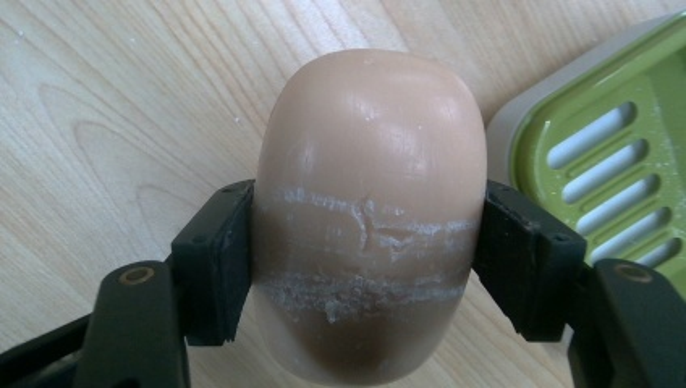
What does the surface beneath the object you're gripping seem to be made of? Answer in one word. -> Wood
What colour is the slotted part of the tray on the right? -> The slotted part is green.
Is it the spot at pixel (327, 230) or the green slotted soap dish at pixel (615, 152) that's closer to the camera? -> The spot at pixel (327, 230)
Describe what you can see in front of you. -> My two dark gripper fingers are on either side of a smooth, tan, rounded object that looks like a bar of soap, with cracks and whitish marks across it. Beneath it is a light surface with a wood grain. On the right is part of a green slotted tray with a pale outer edge.
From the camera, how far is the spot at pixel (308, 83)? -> 76 mm
